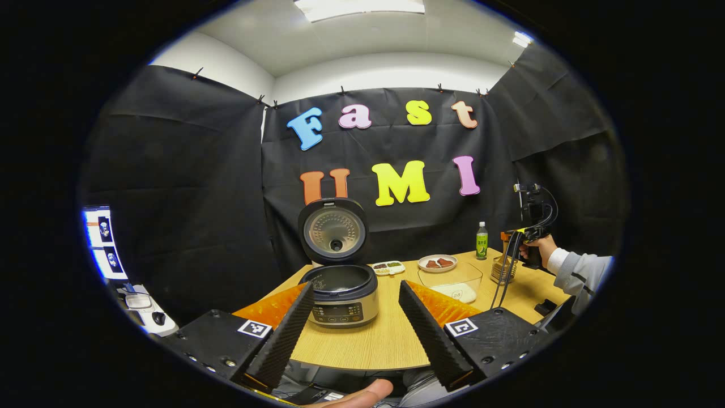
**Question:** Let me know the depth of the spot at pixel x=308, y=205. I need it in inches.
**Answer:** 19.9 in

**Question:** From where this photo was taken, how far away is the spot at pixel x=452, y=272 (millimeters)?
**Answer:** 628 mm

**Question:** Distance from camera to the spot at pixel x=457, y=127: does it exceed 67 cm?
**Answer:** yes

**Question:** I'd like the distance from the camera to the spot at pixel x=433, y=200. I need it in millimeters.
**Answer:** 1003 mm

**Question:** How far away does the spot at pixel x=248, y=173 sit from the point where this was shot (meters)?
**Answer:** 0.923 m

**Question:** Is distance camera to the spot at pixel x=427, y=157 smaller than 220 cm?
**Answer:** yes

